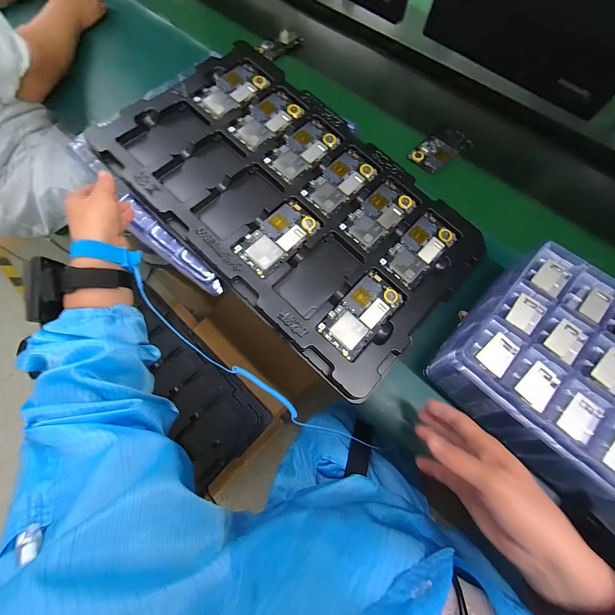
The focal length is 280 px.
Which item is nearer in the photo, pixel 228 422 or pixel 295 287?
pixel 295 287

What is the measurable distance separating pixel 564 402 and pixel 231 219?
46.2 cm

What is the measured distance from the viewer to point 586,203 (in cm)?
61.5

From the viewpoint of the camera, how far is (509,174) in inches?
29.07

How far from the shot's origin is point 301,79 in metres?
0.794

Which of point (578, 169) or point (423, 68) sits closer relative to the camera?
point (578, 169)

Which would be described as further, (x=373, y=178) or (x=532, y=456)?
(x=373, y=178)

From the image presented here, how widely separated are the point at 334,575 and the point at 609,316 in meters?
0.393

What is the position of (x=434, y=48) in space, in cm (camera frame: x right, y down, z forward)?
(33.4, -68.2, 73.4)

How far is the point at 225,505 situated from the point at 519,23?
4.741ft

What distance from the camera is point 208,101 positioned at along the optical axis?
1.550ft

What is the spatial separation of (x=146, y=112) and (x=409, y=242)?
0.470m

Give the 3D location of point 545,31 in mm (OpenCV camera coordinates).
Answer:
(427, -496, 500)

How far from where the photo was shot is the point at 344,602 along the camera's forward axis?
0.580 feet

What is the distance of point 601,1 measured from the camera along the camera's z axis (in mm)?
435

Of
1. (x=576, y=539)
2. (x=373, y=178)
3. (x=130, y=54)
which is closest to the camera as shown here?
(x=576, y=539)

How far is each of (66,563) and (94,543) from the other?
0.015 m

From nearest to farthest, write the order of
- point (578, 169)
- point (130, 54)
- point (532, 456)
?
point (532, 456), point (578, 169), point (130, 54)

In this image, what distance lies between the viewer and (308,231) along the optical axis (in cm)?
42.8

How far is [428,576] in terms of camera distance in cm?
19.9

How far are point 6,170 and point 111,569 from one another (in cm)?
87.5

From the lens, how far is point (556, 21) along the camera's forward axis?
0.484 meters

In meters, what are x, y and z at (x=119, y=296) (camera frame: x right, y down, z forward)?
(-0.213, -0.013, 0.315)
